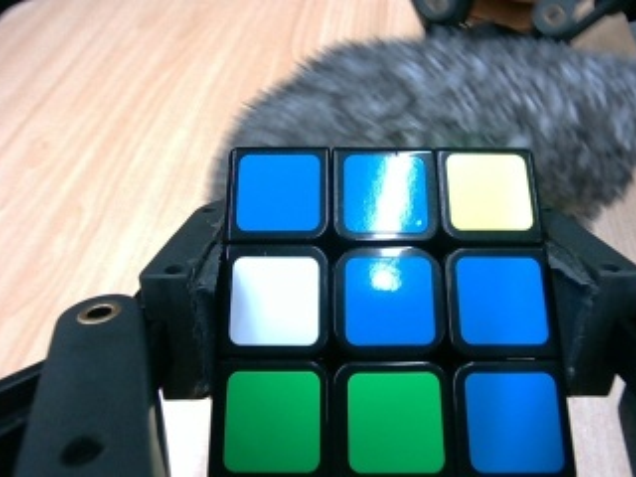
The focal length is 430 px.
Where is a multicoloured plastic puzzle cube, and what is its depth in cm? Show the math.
Position in the image: (388, 352)
Edge pixels: (221, 312), (551, 312)
Span in pixels = 551 − 221 = 330 px
True span ≈ 5.9 cm
Distance from the camera = focal length × true span ÷ span in pixels = 430 × 5.9 ÷ 330 = 7.7 cm
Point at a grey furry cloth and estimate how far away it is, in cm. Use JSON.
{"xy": [450, 90], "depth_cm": 10.8}
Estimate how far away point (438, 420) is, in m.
0.070
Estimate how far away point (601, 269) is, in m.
0.071
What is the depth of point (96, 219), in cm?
27.0
